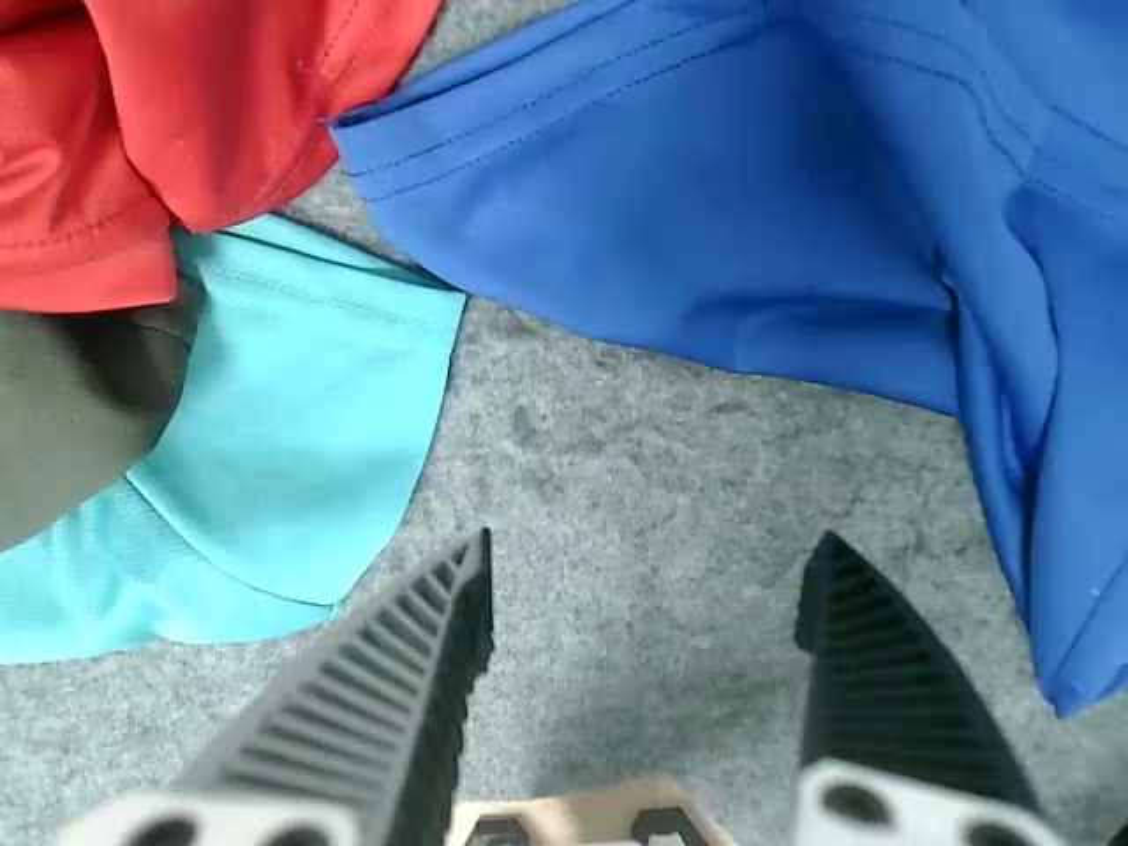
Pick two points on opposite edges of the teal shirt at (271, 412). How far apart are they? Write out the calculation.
True size ≈ 12.7 cm
Endpoints: (139, 643), (364, 252)
Size in the image = √((364 - 139)² + (643 - 252)²) = 451 px
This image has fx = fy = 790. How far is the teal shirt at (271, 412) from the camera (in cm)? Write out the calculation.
Distance from the camera = focal length × true size / size in the image = 790 × 12.7 / 451 = 22.2 cm
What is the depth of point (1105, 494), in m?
0.191
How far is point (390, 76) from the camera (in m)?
0.203
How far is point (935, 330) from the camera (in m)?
0.217
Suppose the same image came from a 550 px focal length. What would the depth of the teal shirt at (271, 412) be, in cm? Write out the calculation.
Distance from the camera = focal length × true size / size in the image = 550 × 12.7 / 451 = 15.5 cm
